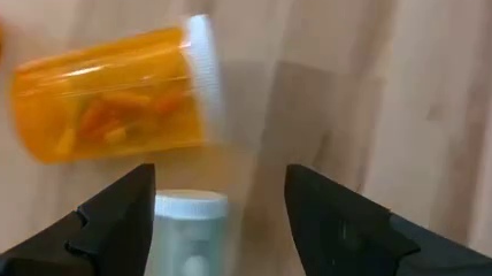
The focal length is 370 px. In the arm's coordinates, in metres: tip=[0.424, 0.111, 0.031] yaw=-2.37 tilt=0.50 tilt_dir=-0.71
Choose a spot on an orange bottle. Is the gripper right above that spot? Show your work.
Orange bottle: pixel (120, 98)
Spot straight below the gripper: (224, 180)
Offset right in the picture ≈ -0.034 m
Offset up in the picture ≈ 0.028 m
Picture right, in the arm's axes = (cos(yaw), sin(yaw)) = (cos(-2.37), sin(-2.37)) = (-0.717, -0.697)
Picture up, in the arm's axes = (-sin(yaw), cos(yaw)) = (0.697, -0.717)
Move = offset right × picture right + offset up × picture up = -0.034 × (-0.717, -0.697) + 0.028 × (0.697, -0.717) = (0.044, 0.004) m
New position = tip + move = (0.424, 0.111) + (0.044, 0.004) = (0.468, 0.115) m
Distance to move = √(0.044² + 0.004²) = 0.044 m
Lined up (within 0.02 m)? 0.044 ≥ 0.02, so no
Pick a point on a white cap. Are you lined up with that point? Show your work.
White cap: pixel (184, 205)
Spot straight below the gripper: (224, 180)
Offset right in the picture ≈ -0.014 m
Offset up in the picture ≈ -0.009 m
Picture right, in the arm's axes = (cos(yaw), sin(yaw)) = (cos(-2.37), sin(-2.37)) = (-0.717, -0.697)
Picture up, in the arm's axes = (-sin(yaw), cos(yaw)) = (0.697, -0.717)
Move = offset right × picture right + offset up × picture up = -0.014 × (-0.717, -0.697) + (-0.009) × (0.697, -0.717) = (0.004, 0.016) m
New position = tip + move = (0.424, 0.111) + (0.004, 0.016) = (0.428, 0.127) m
Distance to move = √(0.004² + 0.016²) = 0.016 m
Lined up (within 0.02 m)? 0.016 < 0.02, so yes
